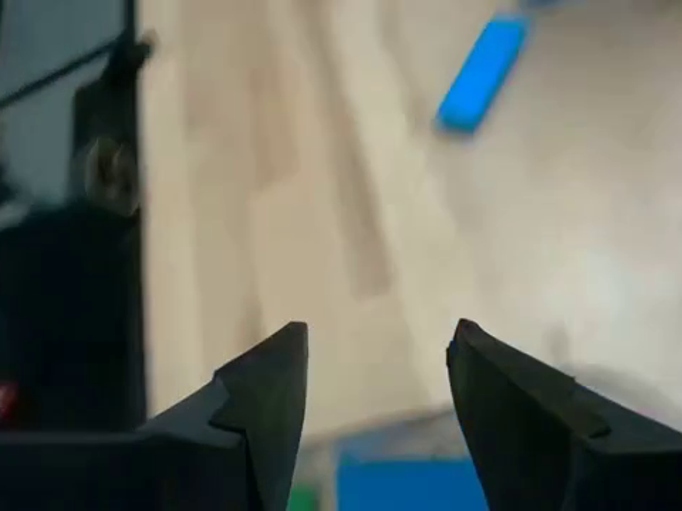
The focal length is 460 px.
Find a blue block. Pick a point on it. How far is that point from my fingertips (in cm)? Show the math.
Where the fingertips would meet: at (383, 337), depth ~ 10.9 cm
Blue block: at (493, 56), depth ~ 28.3 cm
Forward = object depth - fingertip depth = 28.3 - 10.9 = 17.4 cm
Right of the fingertips ~ 8.5 cm
Down from the fingertips ~ -14.5 cm
Straight-line distance = sqrt(forward**2 + right**2 + down**2) = sqrt(17.4**2 + 8.5**2 + (-14.5)**2) = 24.2 cm
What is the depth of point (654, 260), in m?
0.232
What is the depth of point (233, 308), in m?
0.315
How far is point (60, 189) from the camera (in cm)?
181.0
